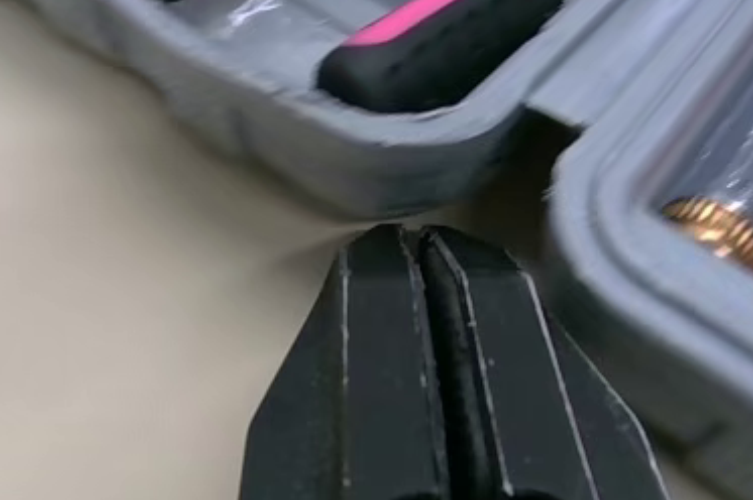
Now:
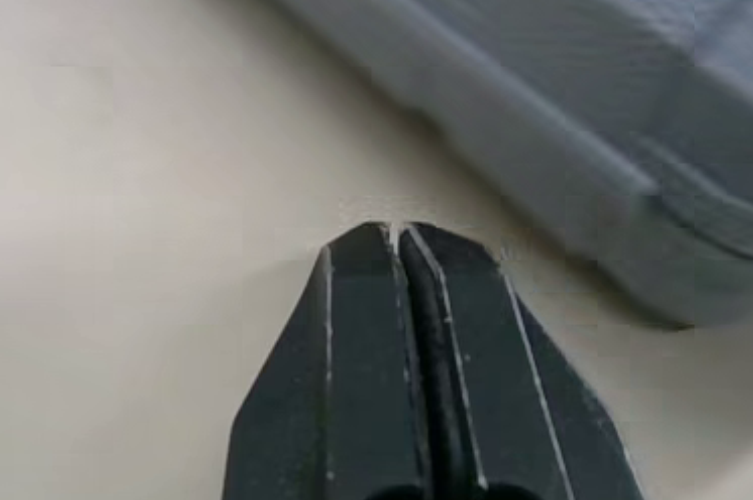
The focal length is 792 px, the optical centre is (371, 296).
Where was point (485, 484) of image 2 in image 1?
on the gripper
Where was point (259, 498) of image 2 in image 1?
on the gripper
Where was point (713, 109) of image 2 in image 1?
moved
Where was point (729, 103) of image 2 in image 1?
moved
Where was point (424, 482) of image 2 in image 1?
on the gripper
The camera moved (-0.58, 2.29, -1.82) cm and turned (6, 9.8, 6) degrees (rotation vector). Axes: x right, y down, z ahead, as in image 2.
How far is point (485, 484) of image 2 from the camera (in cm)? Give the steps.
In image 1: it moves with the camera, so can't triangulate
Depth ≈ 5.8 cm
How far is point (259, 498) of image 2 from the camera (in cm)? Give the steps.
In image 1: it moves with the camera, so can't triangulate
Depth ≈ 5.8 cm
